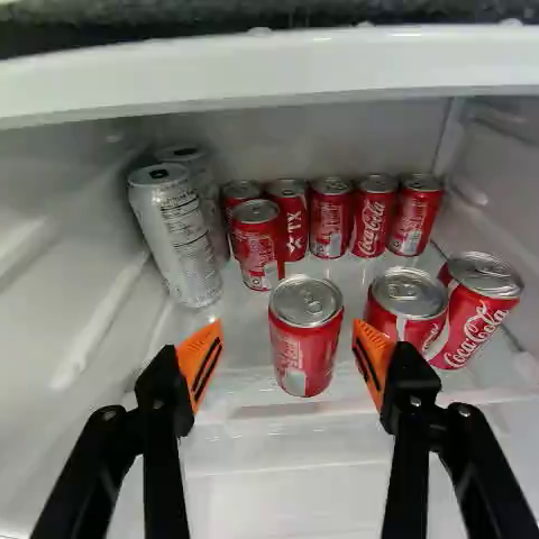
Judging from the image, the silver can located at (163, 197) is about 15.9 centimetres long.
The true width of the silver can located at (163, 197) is 5.9 centimetres.
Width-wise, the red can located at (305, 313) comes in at 4.9 centimetres.
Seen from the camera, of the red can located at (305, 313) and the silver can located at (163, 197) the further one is the silver can.
